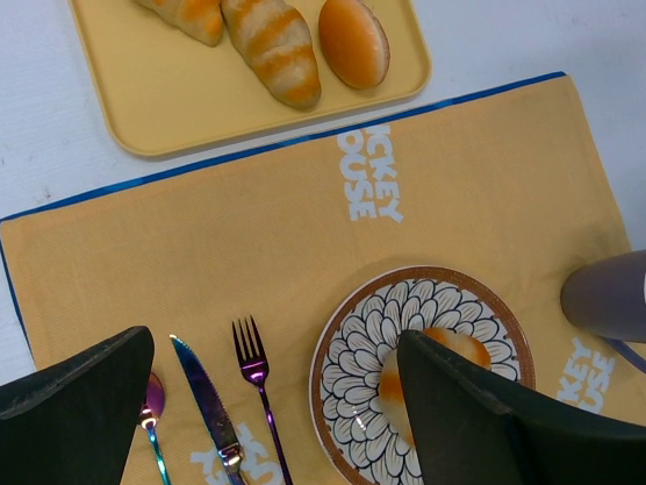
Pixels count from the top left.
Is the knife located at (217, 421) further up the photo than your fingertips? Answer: No.
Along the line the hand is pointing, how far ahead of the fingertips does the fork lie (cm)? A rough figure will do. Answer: That'd be 12 cm.
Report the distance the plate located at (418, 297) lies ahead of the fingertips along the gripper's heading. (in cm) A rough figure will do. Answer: 17 cm in the pointing direction.
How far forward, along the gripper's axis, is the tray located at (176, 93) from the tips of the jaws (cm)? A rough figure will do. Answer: Still 30 cm.
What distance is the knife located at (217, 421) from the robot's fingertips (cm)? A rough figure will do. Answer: Estimated at 25 cm.
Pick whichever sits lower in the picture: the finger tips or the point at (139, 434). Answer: In the picture, the point at (139, 434) appears lower than the finger tips.
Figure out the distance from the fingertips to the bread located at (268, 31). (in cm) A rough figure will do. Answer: Roughly 33 cm.
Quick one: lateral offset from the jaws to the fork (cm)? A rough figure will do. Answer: Looks like 3 cm to the left.
